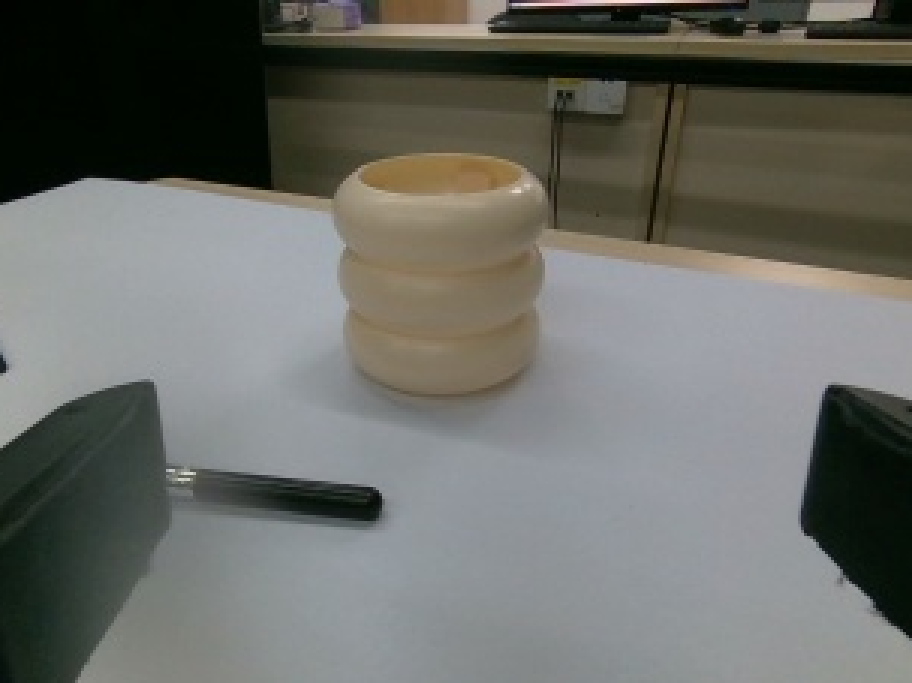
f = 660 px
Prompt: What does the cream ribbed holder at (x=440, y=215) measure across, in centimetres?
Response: I'd estimate 9.5 centimetres.

